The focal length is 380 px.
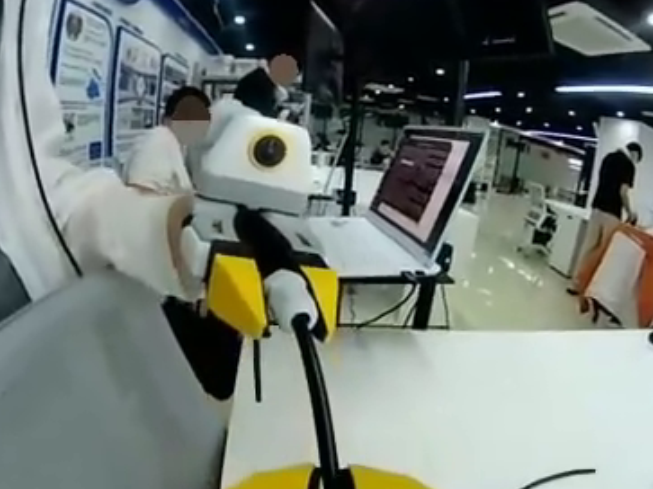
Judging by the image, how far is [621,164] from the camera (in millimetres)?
2545

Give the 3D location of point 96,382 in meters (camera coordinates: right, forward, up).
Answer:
(-0.195, 0.260, -0.108)

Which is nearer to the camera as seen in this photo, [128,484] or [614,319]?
[128,484]

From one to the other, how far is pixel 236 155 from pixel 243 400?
364 millimetres

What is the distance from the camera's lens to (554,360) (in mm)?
625

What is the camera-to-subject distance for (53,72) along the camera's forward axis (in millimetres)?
1551

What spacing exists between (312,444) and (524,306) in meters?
2.815

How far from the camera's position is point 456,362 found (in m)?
0.608

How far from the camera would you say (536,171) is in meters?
4.813

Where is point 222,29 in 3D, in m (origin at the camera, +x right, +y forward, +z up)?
(-1.348, 4.263, 2.851)

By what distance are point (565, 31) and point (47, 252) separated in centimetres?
386.9

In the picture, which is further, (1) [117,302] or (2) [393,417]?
(2) [393,417]

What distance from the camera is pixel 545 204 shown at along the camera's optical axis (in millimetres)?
3853

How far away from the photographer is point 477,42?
1.607 feet

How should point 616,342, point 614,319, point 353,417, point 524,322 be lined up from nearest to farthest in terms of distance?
point 353,417
point 616,342
point 614,319
point 524,322

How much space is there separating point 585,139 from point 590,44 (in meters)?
2.584

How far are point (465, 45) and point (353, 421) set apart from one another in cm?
58.7

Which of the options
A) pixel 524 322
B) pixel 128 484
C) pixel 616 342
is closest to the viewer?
pixel 128 484

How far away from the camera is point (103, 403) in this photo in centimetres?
25.8

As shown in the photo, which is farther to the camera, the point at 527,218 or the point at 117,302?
the point at 527,218

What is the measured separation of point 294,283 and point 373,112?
482.6 cm

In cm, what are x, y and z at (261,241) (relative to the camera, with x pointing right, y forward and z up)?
(-3.9, 22.8, 0.2)

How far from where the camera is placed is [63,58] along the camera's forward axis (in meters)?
1.618
